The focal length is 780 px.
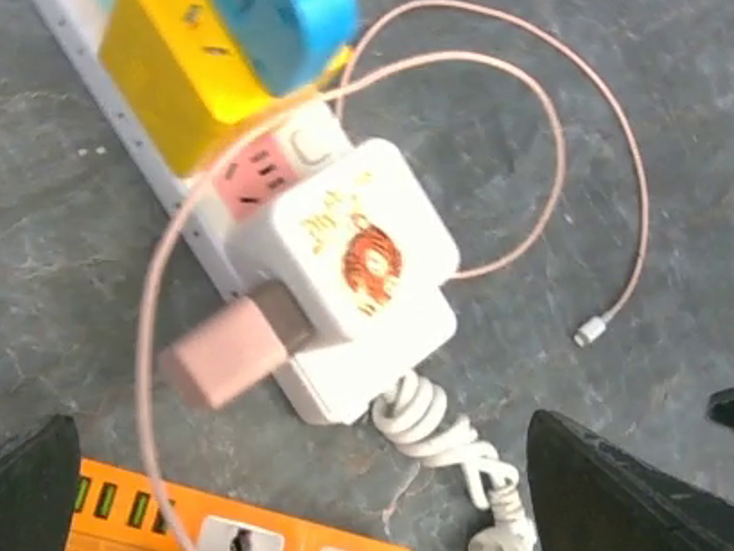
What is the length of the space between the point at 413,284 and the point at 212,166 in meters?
0.09

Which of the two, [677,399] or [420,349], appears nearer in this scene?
[420,349]

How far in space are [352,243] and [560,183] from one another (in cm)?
20.4

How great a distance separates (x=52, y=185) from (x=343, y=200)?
12.5cm

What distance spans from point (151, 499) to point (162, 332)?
7.2 centimetres

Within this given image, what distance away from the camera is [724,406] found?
0.30 meters

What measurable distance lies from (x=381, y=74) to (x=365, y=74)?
1.2cm

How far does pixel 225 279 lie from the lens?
0.31 meters

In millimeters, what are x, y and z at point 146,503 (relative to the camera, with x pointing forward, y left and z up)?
(269, 80, -82)

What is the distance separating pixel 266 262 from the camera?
26.7 centimetres

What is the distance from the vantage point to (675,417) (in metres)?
0.44

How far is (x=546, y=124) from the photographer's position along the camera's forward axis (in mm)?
432

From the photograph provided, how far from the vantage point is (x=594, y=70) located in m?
0.46

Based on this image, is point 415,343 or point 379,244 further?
point 415,343

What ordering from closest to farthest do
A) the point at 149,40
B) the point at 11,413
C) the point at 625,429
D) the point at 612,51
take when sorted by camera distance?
the point at 149,40
the point at 11,413
the point at 625,429
the point at 612,51

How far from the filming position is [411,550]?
0.35 m

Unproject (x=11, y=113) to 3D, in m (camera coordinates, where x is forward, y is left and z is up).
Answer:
(0.301, 0.141, 0.064)

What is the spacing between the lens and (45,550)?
122mm

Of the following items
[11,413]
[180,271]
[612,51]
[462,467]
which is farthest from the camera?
[612,51]

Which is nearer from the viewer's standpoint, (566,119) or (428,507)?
(428,507)

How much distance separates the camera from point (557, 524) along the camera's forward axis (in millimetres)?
129

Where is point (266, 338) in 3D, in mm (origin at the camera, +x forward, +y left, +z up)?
(258, 34, -21)
